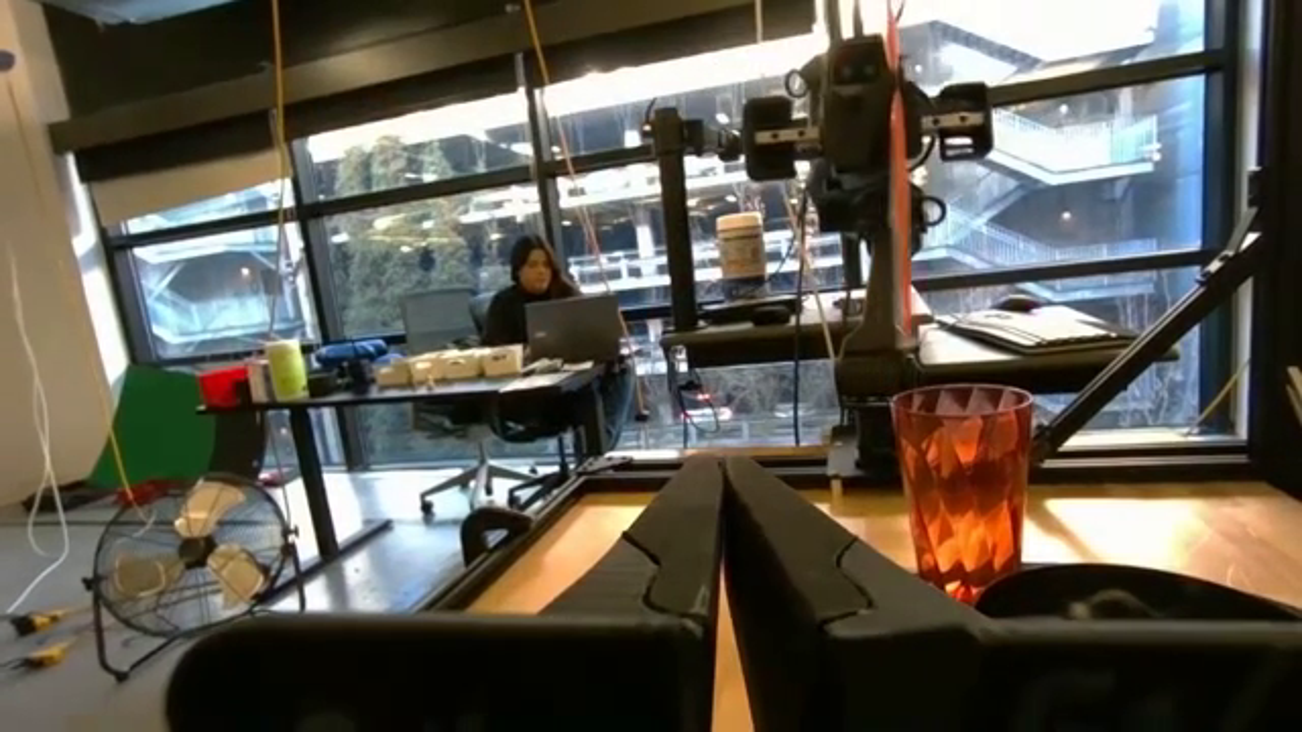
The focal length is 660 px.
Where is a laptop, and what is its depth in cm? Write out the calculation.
Pixel: (576, 332)
Edge pixels: (527, 332), (621, 327)
Span in the image = √((621 − 527)² + (332 − 327)²) = 94 px
True span ≈ 35.4 cm
Distance from the camera = focal length × true span / span in the image = 660 × 35.4 / 94 = 248.6 cm
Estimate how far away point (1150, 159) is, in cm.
279.8
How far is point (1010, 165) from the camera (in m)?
2.95
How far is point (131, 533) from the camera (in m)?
2.54
